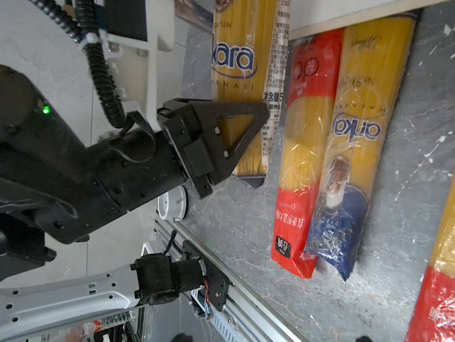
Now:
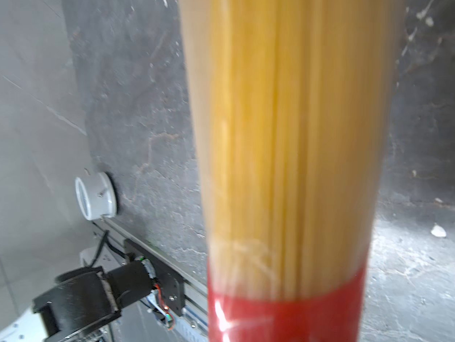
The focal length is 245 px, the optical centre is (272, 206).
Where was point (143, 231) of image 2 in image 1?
[203, 237]
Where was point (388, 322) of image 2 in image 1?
[385, 337]
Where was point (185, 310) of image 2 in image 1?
[225, 307]
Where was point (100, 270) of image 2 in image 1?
[169, 258]
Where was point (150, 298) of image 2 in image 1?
[193, 293]
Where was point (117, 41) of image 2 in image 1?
hidden
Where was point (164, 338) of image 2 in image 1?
[197, 328]
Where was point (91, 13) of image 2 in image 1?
[207, 78]
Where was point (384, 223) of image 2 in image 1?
[391, 268]
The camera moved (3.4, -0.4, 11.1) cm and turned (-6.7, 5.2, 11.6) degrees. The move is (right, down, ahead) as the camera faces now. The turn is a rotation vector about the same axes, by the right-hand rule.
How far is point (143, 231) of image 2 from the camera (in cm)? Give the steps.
Match in image 1: (203, 237)
Lens distortion: small
Without the rotation = (203, 237) rotated by (6.7, -5.2, -11.6) degrees = (184, 225)
Parallax in x = 184 − 143 = 41 px
Pixels from centre = 184 − 272 = -88 px
Depth = (focal length × move right − pixels from centre × move ahead) / parallax = (245 × 3.4 − (-88) × 11.1) / 41 = (833 − (-976.8)) / 41 = 1809.8 / 41 = 44.1 cm
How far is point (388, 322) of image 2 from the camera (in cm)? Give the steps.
Match in image 1: (385, 337)
Lens distortion: small, but non-square pixels can throw off triangulation
Depth by eye ≈ 18.6 cm
